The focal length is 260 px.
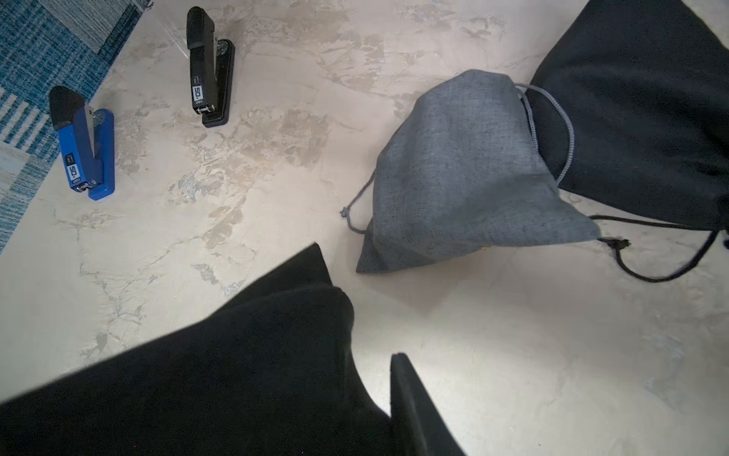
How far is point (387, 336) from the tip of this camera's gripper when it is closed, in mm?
183

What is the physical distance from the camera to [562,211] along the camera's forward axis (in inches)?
6.63

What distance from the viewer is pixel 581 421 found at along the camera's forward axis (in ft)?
0.744

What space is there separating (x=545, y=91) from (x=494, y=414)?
29.4cm

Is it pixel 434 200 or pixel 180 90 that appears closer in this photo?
pixel 434 200

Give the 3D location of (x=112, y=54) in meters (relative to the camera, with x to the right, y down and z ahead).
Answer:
(-0.503, -0.324, 0.517)

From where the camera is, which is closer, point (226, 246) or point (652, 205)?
point (652, 205)

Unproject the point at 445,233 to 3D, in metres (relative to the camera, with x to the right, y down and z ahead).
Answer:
(0.069, 0.006, 0.209)

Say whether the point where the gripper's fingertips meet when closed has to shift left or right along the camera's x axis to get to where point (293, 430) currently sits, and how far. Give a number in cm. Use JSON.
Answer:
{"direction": "left", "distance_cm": 1.7}

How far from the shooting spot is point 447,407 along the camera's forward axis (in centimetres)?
24.2

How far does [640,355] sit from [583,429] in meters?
0.084

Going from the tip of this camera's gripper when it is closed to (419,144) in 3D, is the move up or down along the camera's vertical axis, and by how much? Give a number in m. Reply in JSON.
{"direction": "up", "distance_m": 0.125}

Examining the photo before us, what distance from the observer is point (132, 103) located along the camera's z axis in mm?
421

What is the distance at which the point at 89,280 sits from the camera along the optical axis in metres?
0.330

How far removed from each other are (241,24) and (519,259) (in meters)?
0.550

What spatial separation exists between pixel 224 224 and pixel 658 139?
0.462 m

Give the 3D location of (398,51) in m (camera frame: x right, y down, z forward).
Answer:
(0.057, -0.242, 0.381)

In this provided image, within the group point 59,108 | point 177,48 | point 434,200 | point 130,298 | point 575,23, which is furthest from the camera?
point 177,48

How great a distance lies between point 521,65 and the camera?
13.70 inches

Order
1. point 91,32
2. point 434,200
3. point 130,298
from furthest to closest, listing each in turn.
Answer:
1. point 91,32
2. point 130,298
3. point 434,200

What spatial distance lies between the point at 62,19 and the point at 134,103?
0.685 feet

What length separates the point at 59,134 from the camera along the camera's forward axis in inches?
13.75

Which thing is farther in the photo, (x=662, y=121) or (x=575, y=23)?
(x=575, y=23)

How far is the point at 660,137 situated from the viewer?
230 mm

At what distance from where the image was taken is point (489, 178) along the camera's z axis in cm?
23.7

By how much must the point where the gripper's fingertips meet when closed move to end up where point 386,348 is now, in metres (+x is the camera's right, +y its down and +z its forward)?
(0.026, 0.067, 0.169)

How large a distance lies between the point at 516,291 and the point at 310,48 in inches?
16.86
